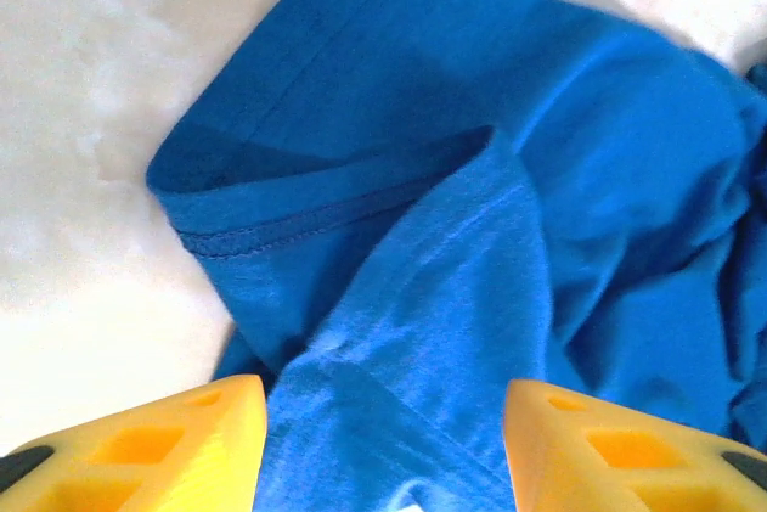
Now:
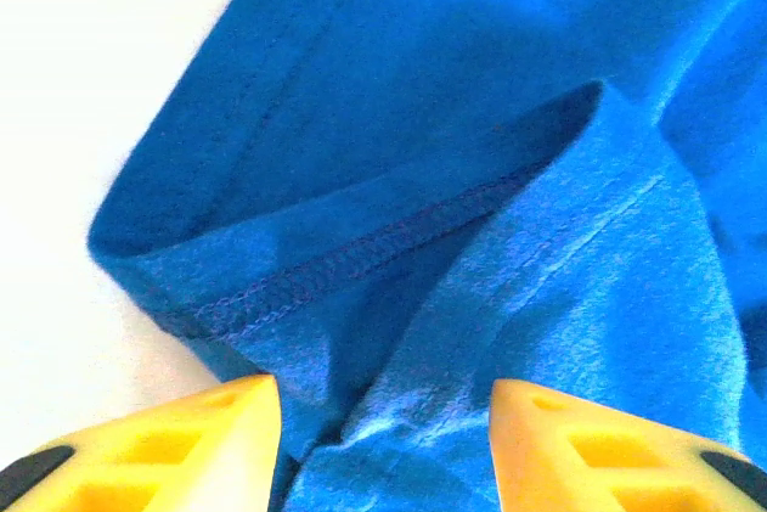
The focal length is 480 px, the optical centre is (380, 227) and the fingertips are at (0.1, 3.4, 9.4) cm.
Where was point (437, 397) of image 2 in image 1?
[372, 316]
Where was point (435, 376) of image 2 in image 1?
[373, 301]
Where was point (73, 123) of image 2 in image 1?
[135, 96]
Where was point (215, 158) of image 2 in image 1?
[230, 138]
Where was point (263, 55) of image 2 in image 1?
[272, 70]
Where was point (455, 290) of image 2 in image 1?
[391, 244]
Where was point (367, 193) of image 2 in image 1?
[334, 177]
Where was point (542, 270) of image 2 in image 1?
[445, 236]
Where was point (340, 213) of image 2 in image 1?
[314, 189]
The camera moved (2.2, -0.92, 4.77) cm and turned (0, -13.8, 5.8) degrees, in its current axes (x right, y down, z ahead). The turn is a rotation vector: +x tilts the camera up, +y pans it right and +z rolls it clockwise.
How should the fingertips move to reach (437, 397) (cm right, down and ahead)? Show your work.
Match in image 1: (372, 316)
Lens distortion: small
With the camera's turn undone = (372, 316) rotated by (0, 13.8, -5.8) degrees = (499, 313)
Parallax in y = 313 − 397 = -84 px
Pixels from centre = 313 − 227 = 86 px
Depth = (focal length × move down − pixels from centre × move ahead) ÷ parallax = (480 × (-0.92) − 86 × 4.77) ÷ (-84) = (-441.6 − 410.22) ÷ (-84) = -851.82 ÷ (-84) = 10.1 cm
Right of the camera = (x − centre x) × depth ÷ focal length = (437 − 380) × 10.1 ÷ 480 = 1.2 cm
Down from the camera = (y − centre y) × depth ÷ focal length = (397 − 227) × 10.1 ÷ 480 = 3.6 cm
From the fingertips = (right, down, depth) − fingertips = (1.2, 3.6, 10.1) − (0.1, 3.4, 9.4) = (1.1, 0.2, 0.7) cm
Between the fingers? maybe
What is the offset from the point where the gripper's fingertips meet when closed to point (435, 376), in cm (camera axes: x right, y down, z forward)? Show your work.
Match in image 1: (373, 301)
Lens distortion: small
With the camera's turn undone = (373, 301) rotated by (0, 13.8, -5.8) degrees = (498, 297)
Parallax in y = 297 − 376 = -79 px
Pixels from centre = 297 − 227 = 70 px
Depth = (focal length × move down − pixels from centre × move ahead) ÷ parallax = (480 × (-0.92) − 70 × 4.77) ÷ (-79) = (-441.6 − 333.9) ÷ (-79) = -775.5 ÷ (-79) = 9.8 cm
Right of the camera = (x − centre x) × depth ÷ focal length = (435 − 380) × 9.8 ÷ 480 = 1.1 cm
Down from the camera = (y − centre y) × depth ÷ focal length = (376 − 227) × 9.8 ÷ 480 = 3.0 cm
From the fingertips = (right, down, depth) − fingertips = (1.1, 3.0, 9.8) − (0.1, 3.4, 9.4) = (1.0, -0.4, 0.4) cm
Between the fingers? maybe
